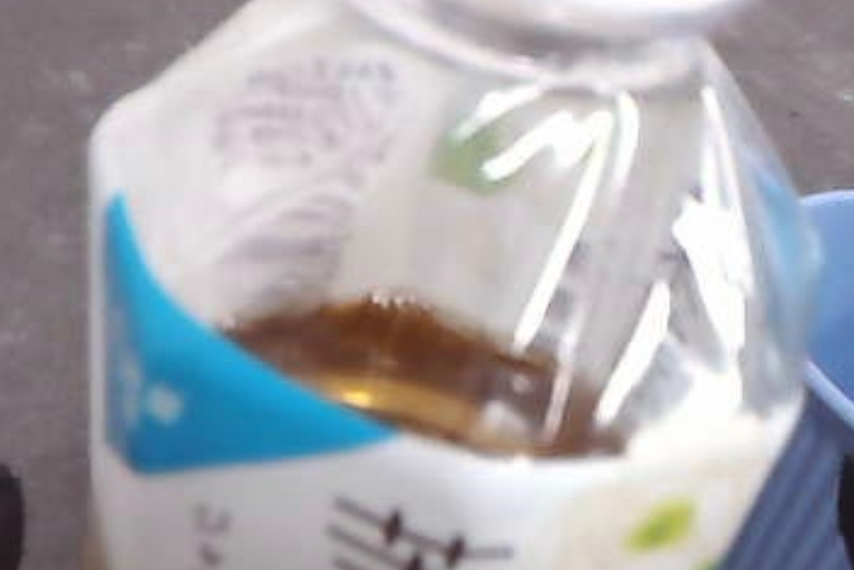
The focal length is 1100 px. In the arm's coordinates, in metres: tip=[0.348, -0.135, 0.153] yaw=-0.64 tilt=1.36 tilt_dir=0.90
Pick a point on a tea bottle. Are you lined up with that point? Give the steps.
Tea bottle: at (445, 372)
Going straight down, the gripper lands at: (444, 492)
Error right in the image ~ -0.006 m
Error up in the image ~ -0.019 m (measured parallel to the ground, though from here the point appears above the landing spot)
Image right, in the arm's axes = (cos(yaw), sin(yaw)) = (cos(-0.64), sin(-0.64)) = (0.802, -0.597)
Image up, in the arm's axes = (-sin(yaw), cos(yaw)) = (0.597, 0.802)
Move = error right * image right + error up * image up = -0.006 * (0.802, -0.597) + (-0.019) * (0.597, 0.802) = (-0.016, -0.012) m
Goal = tip + move = (0.348, -0.135) + (-0.016, -0.012) = (0.332, -0.147) m
Length of the move = sqrt((-0.016)**2 + (-0.012)**2) = 0.02000 m
Lined up (within 0.02 m)? 0.02000 >= 0.02, so no
